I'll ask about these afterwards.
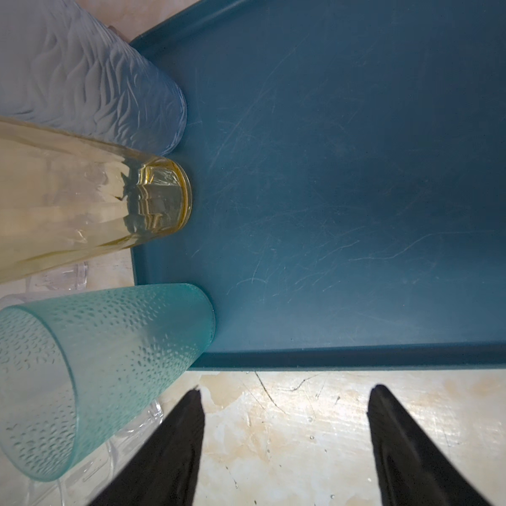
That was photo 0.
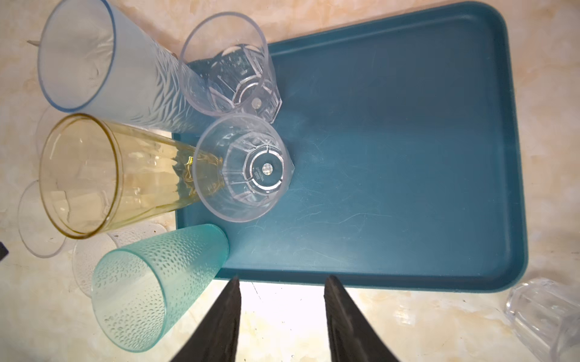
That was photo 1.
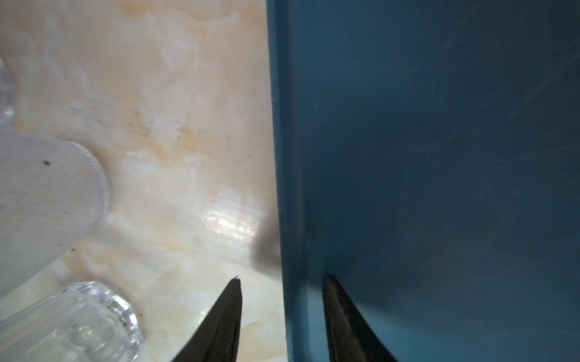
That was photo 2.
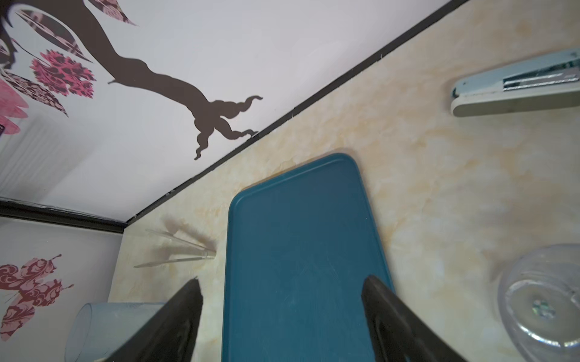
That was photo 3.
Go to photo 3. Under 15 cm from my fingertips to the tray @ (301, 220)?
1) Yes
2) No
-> 2
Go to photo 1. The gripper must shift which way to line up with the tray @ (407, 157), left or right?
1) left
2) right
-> 2
